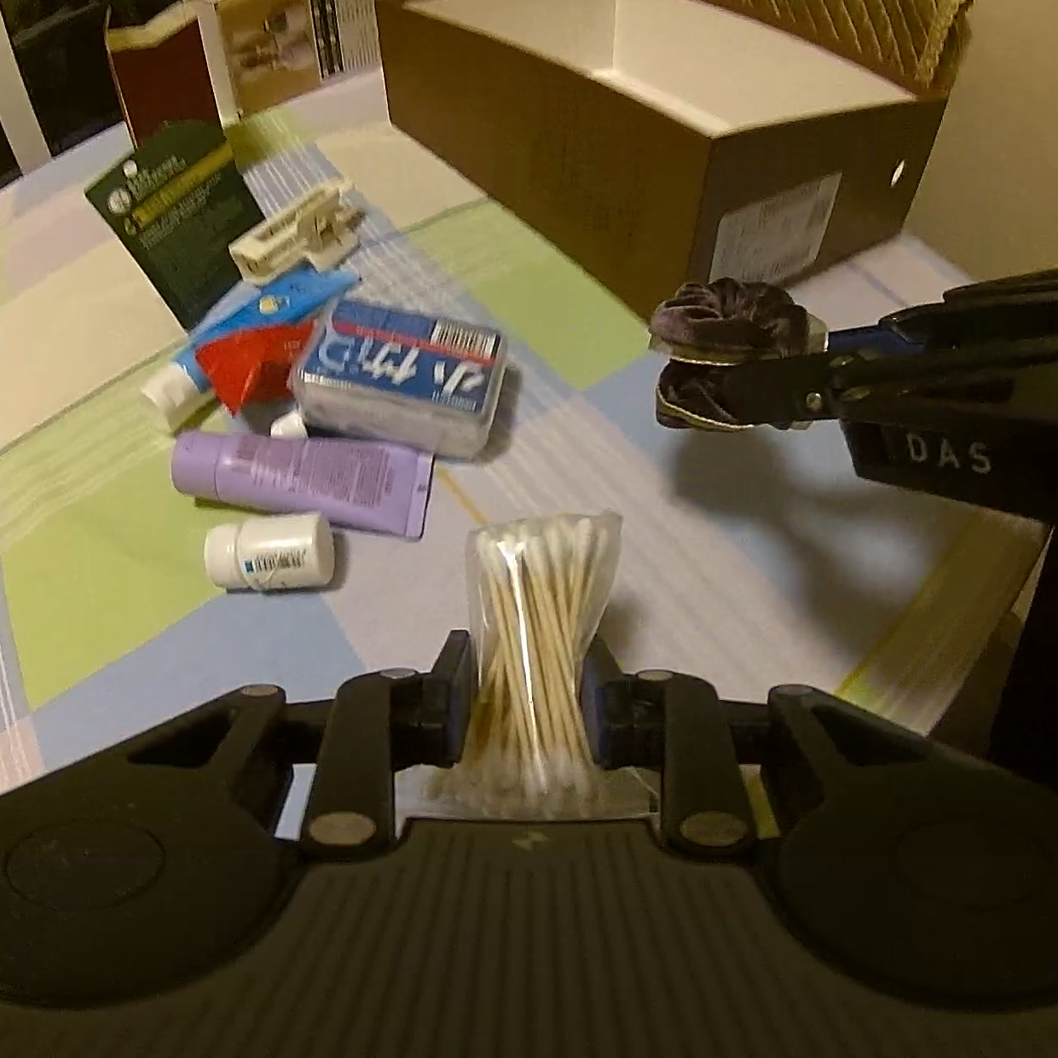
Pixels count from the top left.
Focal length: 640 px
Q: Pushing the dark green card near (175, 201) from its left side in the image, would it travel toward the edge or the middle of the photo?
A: the middle
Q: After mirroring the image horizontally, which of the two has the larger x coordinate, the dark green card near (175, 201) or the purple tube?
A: the dark green card
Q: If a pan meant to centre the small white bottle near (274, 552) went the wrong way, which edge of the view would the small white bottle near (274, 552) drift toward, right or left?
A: left
